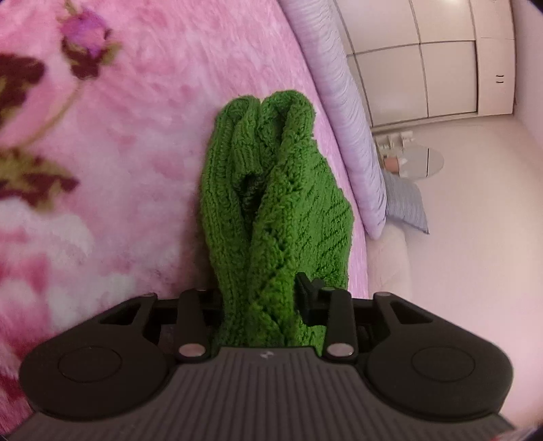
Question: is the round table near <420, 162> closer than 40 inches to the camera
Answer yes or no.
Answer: No

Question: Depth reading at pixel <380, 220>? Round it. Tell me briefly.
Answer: Depth: 51 inches.

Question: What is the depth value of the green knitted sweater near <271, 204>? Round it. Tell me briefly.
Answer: It's 5 inches away.

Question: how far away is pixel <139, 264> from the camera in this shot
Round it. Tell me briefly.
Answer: That's 4 inches.

